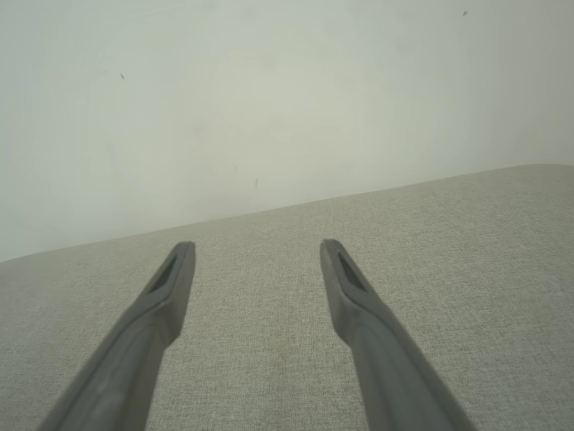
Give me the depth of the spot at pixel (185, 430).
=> 19 cm
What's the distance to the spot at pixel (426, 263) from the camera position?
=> 28 cm
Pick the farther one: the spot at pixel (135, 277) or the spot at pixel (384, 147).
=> the spot at pixel (384, 147)
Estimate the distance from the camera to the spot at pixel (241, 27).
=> 53 cm
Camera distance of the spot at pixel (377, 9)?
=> 51 cm
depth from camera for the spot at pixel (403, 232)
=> 33 cm
